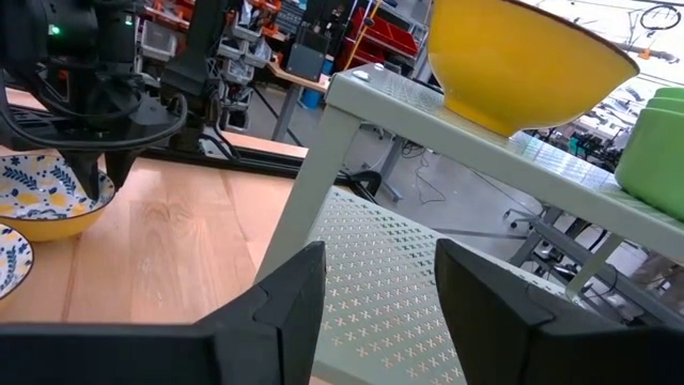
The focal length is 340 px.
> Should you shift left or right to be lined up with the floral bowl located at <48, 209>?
From what I can see, left.
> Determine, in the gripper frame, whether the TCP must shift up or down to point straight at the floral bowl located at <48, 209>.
You'd move down.
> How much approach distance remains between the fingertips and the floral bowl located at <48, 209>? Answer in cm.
Still 25.0 centimetres.
